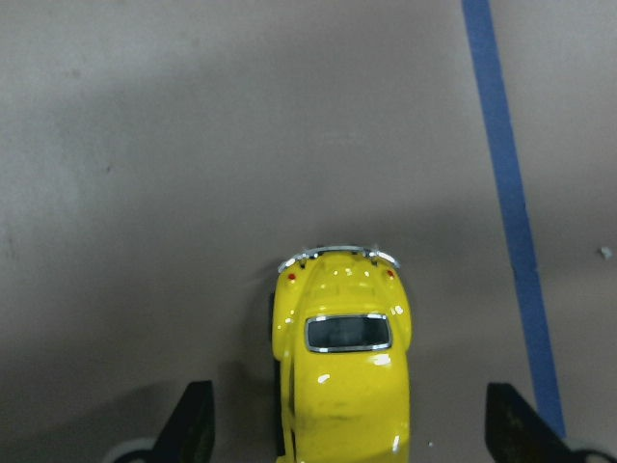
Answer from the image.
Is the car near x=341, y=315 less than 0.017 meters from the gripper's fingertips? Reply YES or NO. NO
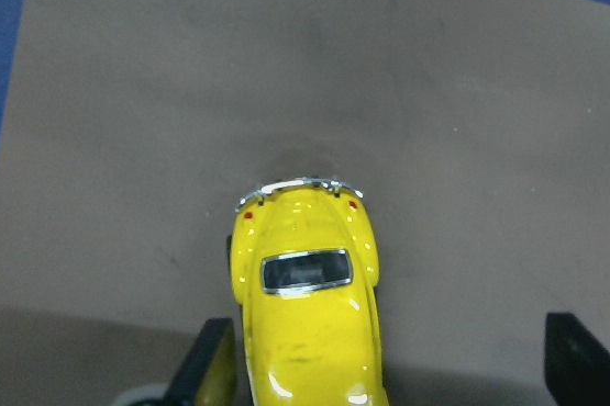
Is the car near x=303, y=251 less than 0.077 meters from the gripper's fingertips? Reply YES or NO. YES
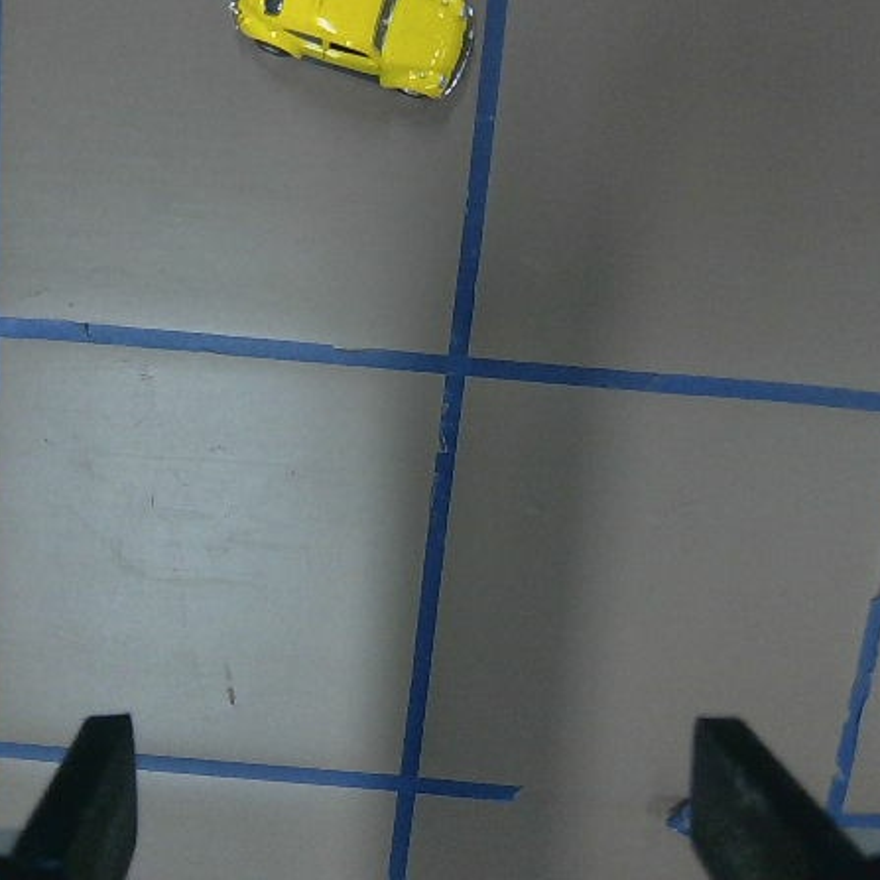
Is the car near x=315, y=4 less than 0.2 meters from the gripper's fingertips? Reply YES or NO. NO
